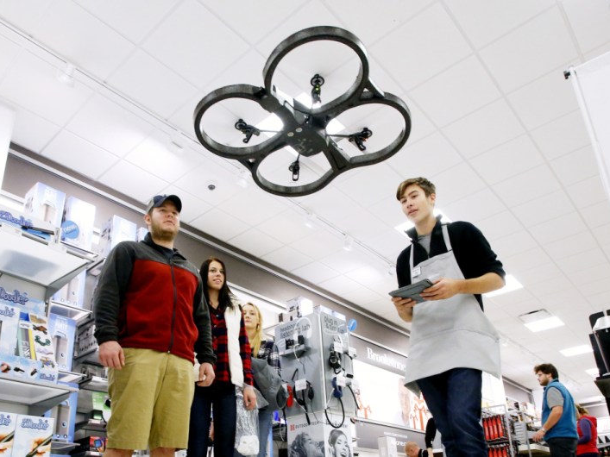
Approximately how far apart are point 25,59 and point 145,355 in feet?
10.4

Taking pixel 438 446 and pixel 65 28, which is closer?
pixel 65 28

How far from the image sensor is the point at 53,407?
10.6ft

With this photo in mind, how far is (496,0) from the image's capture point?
3.76 metres

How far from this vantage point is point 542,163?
550 cm

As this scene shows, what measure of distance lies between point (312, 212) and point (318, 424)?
2513 mm

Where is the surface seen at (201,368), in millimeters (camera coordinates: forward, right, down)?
(2381, -488, 661)

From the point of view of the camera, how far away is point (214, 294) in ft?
10.7

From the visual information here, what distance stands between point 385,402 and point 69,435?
5.94 m

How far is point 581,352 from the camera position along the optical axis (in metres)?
11.9

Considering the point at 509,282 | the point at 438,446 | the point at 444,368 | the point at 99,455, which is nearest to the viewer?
the point at 444,368

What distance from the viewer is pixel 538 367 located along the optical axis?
5.35 m

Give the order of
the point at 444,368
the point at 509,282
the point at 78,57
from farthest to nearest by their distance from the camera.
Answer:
the point at 509,282 > the point at 78,57 > the point at 444,368

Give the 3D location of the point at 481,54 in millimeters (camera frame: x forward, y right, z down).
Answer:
(4197, 1473, -1448)

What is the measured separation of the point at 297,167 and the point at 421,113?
183 centimetres

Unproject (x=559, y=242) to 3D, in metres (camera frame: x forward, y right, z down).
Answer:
(7.11, 3.59, 0.20)

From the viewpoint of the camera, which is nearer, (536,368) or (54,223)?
(54,223)

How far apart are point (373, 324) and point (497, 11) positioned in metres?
6.26

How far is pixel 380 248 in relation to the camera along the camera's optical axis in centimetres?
705

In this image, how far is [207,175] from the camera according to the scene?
5.34m

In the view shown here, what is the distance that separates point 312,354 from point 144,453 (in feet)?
6.61

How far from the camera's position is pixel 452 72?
14.2 ft

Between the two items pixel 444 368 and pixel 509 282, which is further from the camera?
pixel 509 282
